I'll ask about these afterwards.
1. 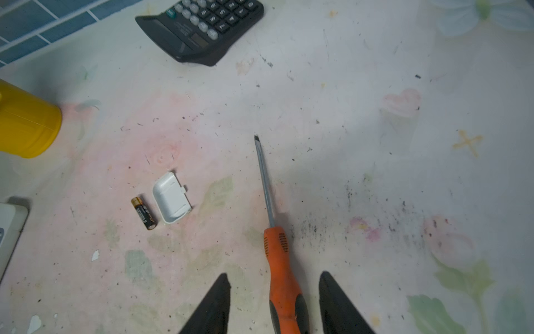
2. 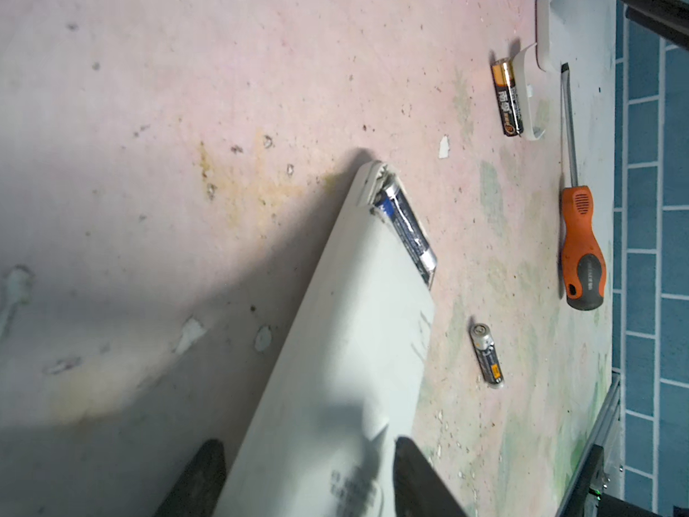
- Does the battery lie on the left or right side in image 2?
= right
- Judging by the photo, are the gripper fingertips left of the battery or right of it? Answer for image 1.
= right
